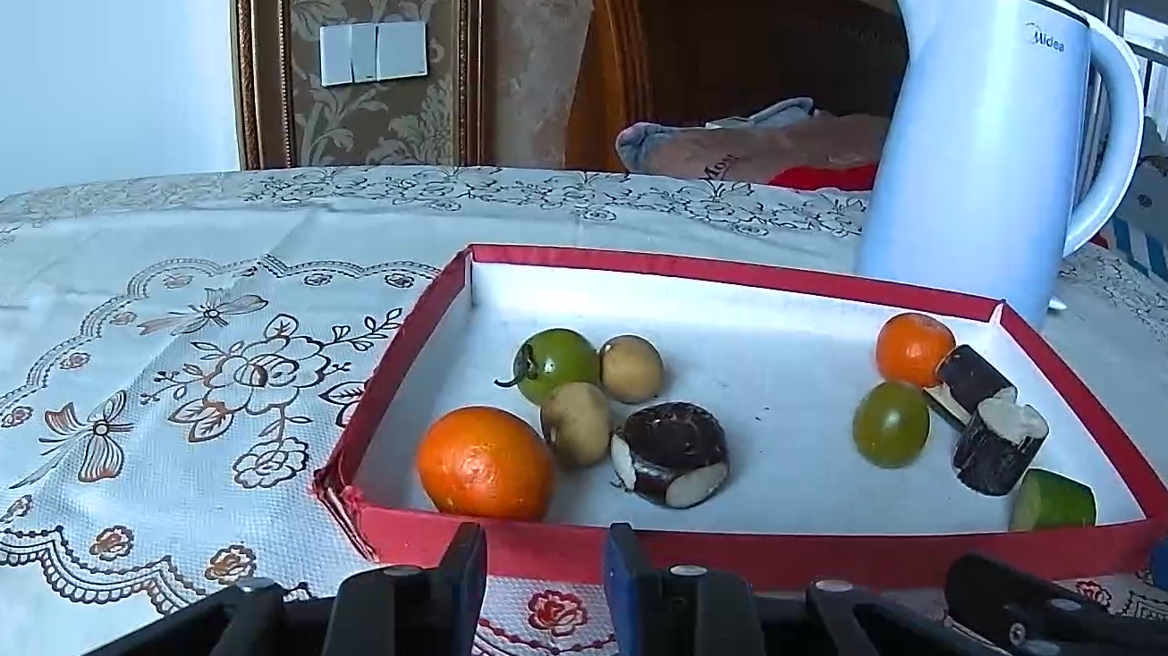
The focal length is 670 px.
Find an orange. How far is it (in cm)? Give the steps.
Pixel: (485, 463)
Opposite edges: (417, 455), (554, 467)
Apparent size = √((554 - 417)² + (467 - 455)²) = 138 px
Actual size ≈ 4.3 cm
Depth = focal length · actual size / apparent size = 670 · 4.3 / 138 = 20.9 cm
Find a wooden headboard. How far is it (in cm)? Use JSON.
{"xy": [693, 36], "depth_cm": 123.6}
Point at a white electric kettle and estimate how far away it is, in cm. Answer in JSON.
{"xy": [977, 177], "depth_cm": 33.7}
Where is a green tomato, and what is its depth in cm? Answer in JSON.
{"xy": [892, 418], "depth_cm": 24.2}
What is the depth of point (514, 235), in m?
0.463
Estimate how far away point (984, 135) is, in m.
0.326
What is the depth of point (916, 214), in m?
0.374
